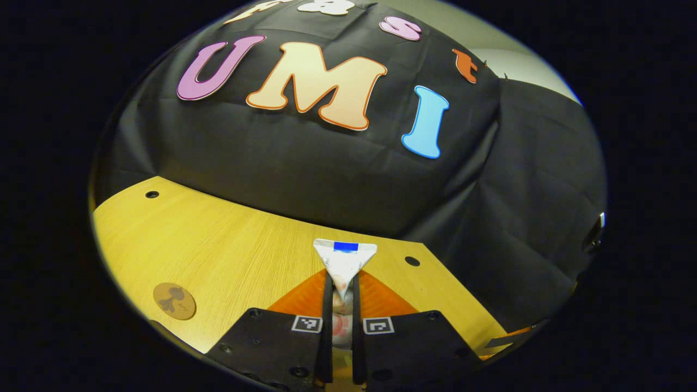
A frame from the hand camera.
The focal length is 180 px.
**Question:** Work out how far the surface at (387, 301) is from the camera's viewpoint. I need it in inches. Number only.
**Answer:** 4

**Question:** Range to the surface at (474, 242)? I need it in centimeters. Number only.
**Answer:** 59

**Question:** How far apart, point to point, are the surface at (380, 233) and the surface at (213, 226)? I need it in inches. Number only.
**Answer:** 22

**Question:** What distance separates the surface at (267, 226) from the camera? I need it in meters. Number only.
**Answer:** 0.43

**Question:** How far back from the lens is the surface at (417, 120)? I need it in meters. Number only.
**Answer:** 0.48

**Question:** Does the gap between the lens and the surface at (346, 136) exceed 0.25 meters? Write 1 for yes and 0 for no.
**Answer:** 1

